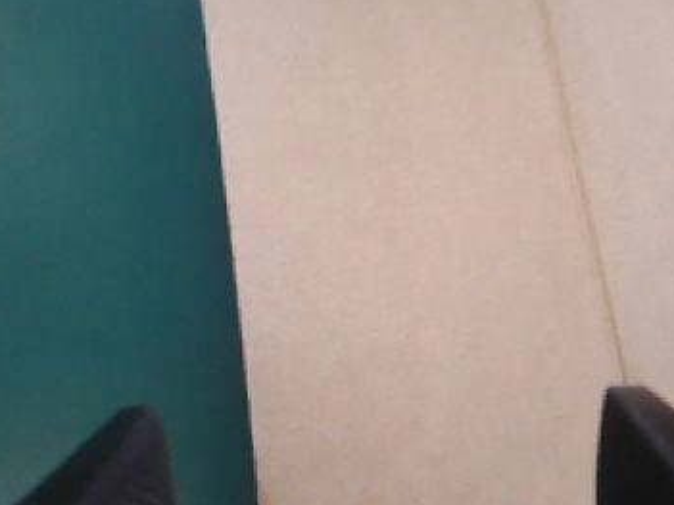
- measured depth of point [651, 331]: 0.267m
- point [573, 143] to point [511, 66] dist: 0.030m
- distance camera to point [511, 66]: 0.283m
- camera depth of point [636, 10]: 0.289m
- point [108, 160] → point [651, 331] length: 0.170m
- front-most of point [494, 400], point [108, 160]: point [494, 400]
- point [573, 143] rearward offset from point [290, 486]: 0.047m
